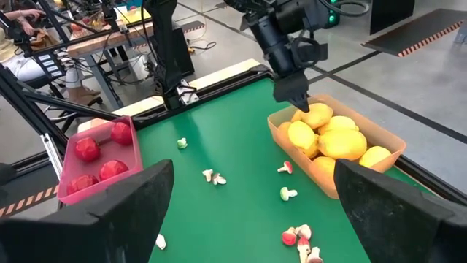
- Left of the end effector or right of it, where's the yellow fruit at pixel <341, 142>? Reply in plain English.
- Should be right.
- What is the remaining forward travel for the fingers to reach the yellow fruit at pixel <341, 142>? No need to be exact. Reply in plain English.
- Estimated 37 cm.
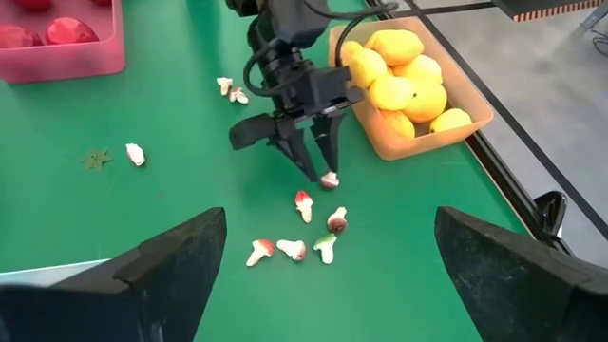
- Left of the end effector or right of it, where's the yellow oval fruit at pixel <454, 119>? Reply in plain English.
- Should be right.
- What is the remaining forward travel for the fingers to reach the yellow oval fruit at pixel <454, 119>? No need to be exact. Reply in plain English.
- Estimated 38 cm.
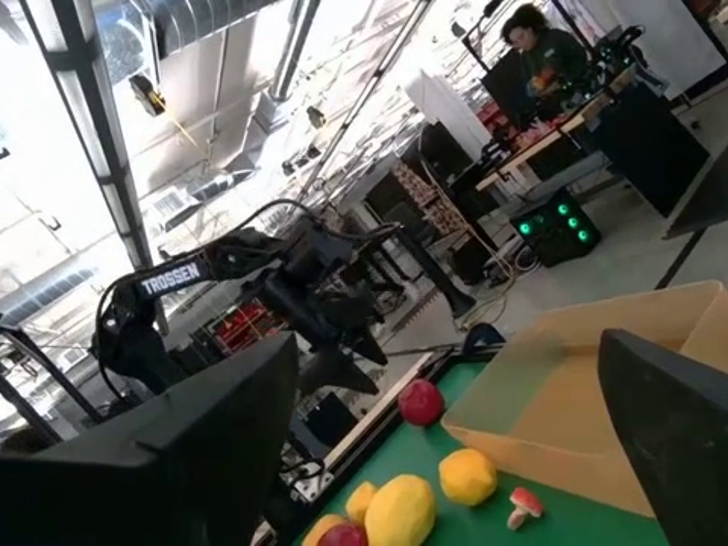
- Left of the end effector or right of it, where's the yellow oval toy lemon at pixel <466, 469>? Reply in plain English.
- Should be right.
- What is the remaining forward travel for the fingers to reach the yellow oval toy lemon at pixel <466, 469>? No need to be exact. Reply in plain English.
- Estimated 29 cm.
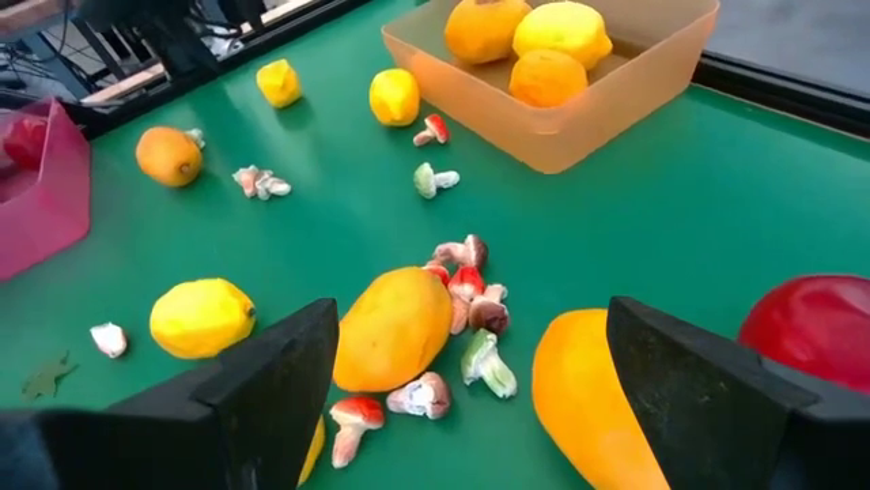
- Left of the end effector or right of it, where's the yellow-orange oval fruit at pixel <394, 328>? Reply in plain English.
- Should be left.
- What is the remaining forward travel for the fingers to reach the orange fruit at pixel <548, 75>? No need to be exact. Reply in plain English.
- Estimated 28 cm.
